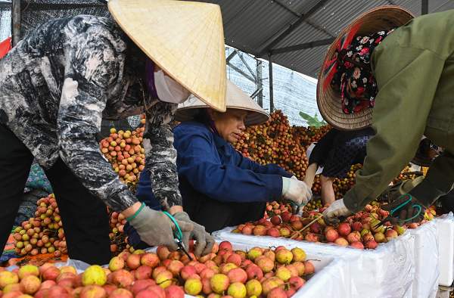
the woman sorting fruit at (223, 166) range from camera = 180.6 centimetres
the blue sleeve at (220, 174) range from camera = 171.2 centimetres
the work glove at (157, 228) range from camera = 125.0 centimetres
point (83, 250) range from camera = 168.0 centimetres
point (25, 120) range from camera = 137.4 centimetres
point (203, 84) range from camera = 126.1 centimetres
